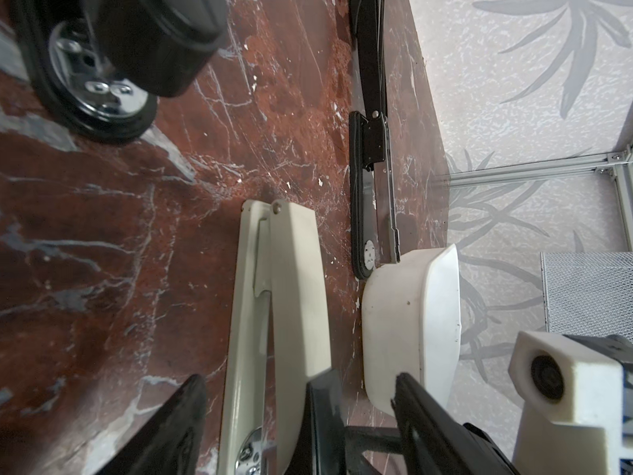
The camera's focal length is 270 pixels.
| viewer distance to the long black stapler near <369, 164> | 27.3 centimeters |
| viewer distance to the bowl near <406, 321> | 24.5 centimeters |
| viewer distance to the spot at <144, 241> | 10.7 centimeters |
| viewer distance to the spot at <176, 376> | 11.8 centimeters |
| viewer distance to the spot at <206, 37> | 6.4 centimeters |
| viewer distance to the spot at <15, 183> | 7.6 centimeters |
